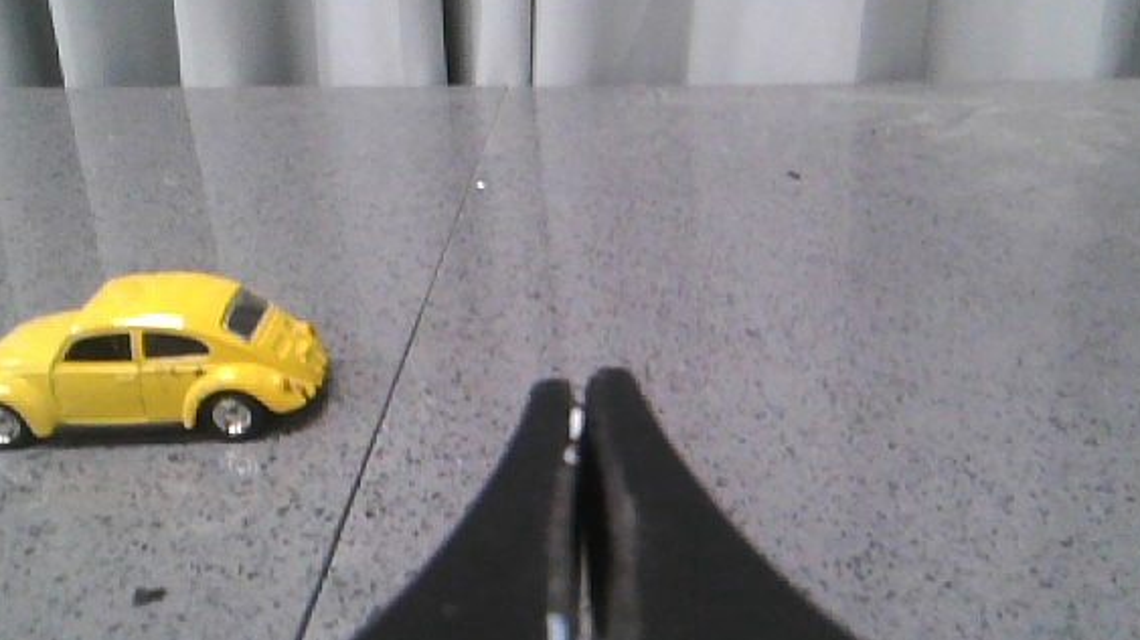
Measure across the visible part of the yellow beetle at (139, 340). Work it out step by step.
Actual size ≈ 4.8 cm
Edges: (137, 273), (142, 421)
Size in the image = sqrt((142 - 137)^2 + (421 - 273)^2) = 148 px
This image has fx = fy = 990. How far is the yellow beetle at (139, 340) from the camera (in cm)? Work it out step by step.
Distance = focal length * actual size / size in the image = 990 * 4.8 / 148 = 32.1 cm
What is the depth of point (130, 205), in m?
0.495
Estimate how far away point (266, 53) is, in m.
0.722
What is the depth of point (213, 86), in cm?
71.8
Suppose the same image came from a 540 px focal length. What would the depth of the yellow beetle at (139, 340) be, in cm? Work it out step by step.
Distance = focal length * actual size / size in the image = 540 * 4.8 / 148 = 17.5 cm
